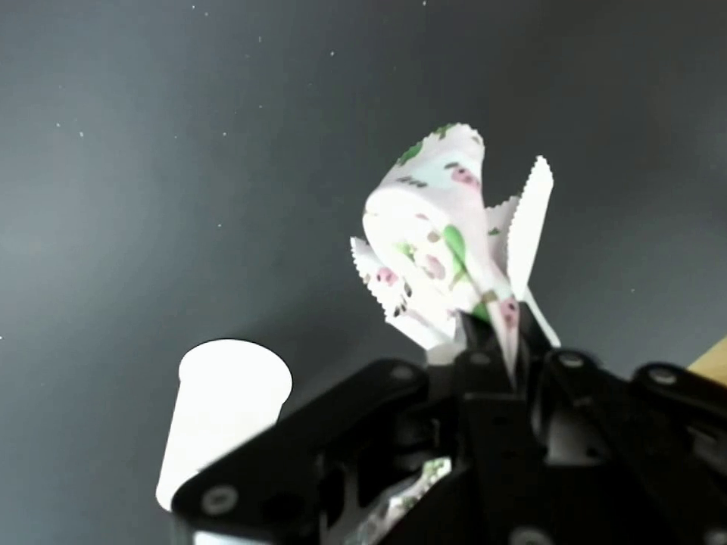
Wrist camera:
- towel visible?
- Yes.
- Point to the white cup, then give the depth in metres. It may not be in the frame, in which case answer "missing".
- 226,425, 0.421 metres
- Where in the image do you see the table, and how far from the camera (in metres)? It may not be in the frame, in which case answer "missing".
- 135,188, 0.369 metres
